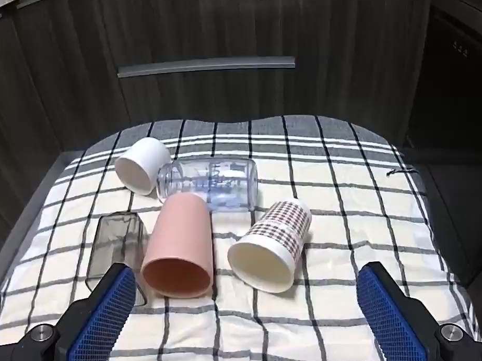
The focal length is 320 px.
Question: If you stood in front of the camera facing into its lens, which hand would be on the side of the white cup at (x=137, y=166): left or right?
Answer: right

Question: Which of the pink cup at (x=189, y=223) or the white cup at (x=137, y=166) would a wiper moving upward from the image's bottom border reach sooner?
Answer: the pink cup

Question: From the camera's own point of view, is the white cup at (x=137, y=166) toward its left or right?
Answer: left

